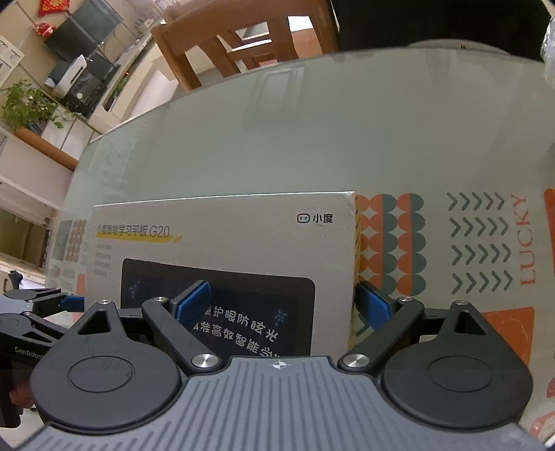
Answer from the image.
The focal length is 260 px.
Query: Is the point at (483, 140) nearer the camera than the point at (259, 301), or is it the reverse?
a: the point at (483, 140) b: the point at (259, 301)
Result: b
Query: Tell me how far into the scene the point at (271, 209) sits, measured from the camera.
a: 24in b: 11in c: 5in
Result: c
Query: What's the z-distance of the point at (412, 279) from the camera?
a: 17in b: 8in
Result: b
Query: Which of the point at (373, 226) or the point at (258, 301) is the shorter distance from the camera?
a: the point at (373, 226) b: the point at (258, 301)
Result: b
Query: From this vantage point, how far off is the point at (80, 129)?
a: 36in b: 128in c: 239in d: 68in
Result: d
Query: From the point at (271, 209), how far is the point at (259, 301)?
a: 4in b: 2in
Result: b
